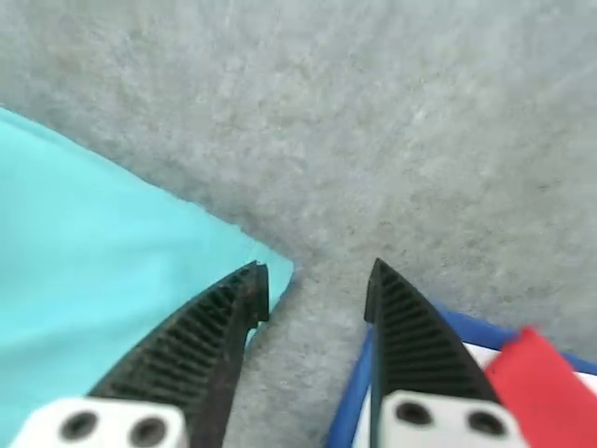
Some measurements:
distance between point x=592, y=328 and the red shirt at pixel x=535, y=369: 74 millimetres
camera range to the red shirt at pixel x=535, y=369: 157 millimetres
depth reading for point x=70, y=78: 158 millimetres
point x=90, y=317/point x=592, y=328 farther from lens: Point x=592, y=328
